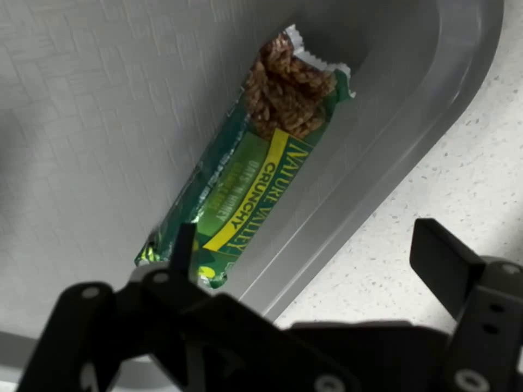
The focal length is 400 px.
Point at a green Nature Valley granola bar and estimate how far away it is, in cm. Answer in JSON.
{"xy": [256, 153], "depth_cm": 17.2}
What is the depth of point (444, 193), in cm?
25.0
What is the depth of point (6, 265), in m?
0.20
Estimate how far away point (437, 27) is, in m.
0.19
